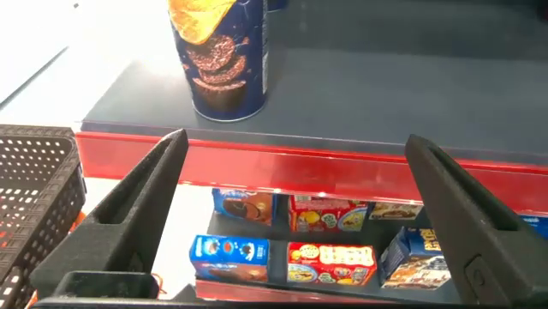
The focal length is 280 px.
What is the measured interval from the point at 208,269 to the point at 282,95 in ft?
1.193

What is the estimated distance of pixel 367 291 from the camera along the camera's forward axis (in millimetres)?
505

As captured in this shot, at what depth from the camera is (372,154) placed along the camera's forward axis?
0.688 ft

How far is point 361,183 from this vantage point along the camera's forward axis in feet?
0.711

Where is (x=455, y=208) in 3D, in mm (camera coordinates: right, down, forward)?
(59, 16, 89)

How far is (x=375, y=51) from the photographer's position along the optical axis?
0.963ft

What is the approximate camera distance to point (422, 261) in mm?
421

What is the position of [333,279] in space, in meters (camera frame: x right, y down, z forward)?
(0.106, 0.215, 0.495)

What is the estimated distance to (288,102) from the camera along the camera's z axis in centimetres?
23.9

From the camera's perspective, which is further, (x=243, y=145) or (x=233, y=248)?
(x=233, y=248)

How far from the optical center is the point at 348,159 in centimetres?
20.9

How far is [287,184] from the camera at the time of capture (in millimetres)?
224

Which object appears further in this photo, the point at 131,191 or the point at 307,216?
the point at 307,216

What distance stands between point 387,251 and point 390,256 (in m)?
0.013

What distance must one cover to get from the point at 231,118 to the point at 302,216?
0.363m

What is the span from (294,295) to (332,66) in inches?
16.30

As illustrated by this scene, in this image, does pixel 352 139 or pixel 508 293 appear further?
pixel 352 139
